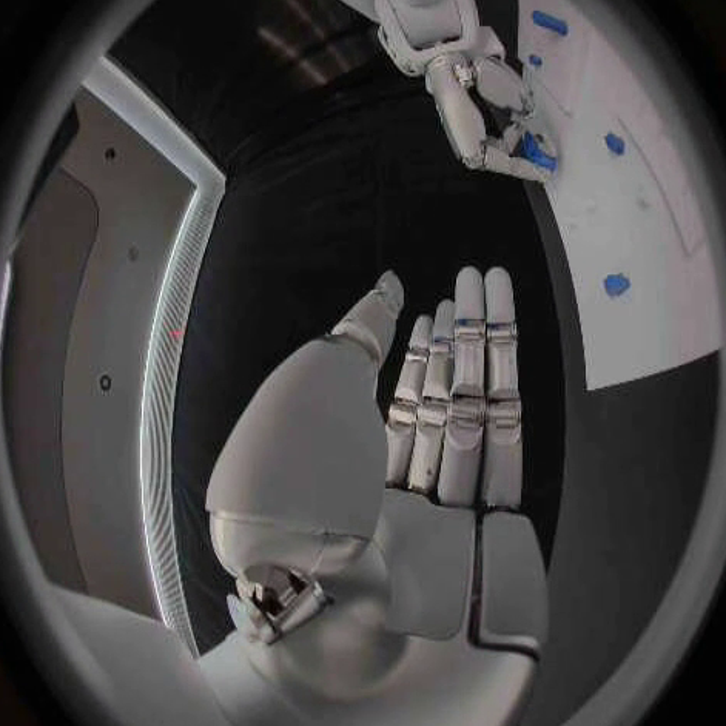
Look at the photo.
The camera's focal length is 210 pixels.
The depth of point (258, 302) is 86 centimetres.
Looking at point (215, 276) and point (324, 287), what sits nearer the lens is point (324, 287).
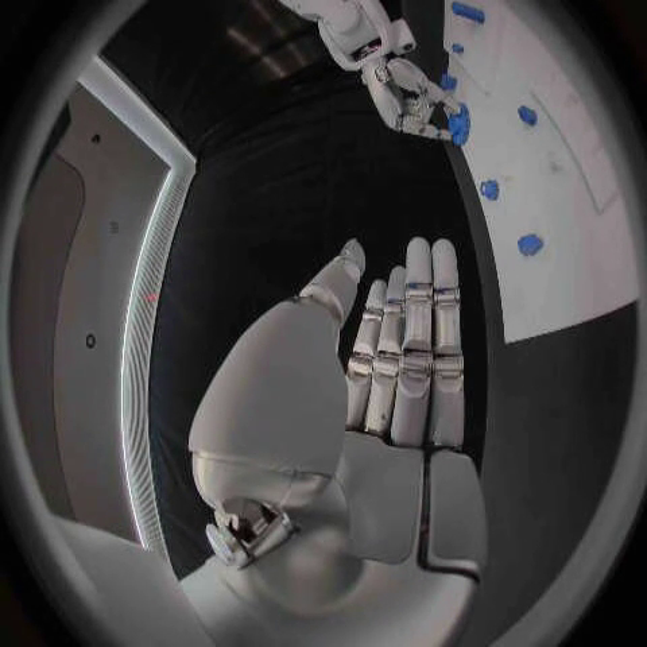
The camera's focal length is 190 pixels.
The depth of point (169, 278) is 100 centimetres.
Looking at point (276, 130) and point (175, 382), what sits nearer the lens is point (175, 382).
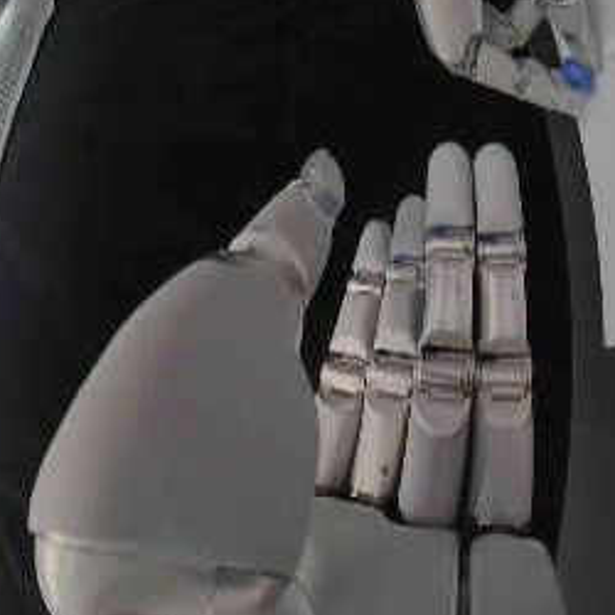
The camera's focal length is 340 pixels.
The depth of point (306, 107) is 70 centimetres.
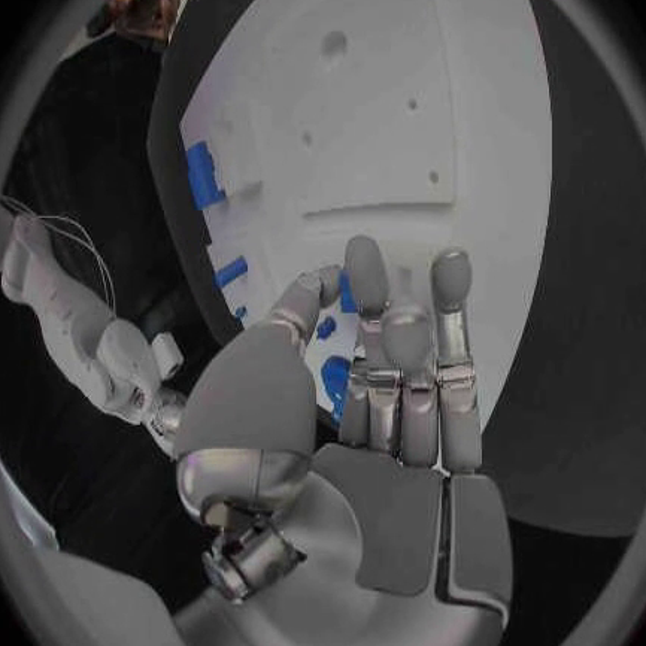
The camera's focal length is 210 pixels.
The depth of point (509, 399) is 11 centimetres.
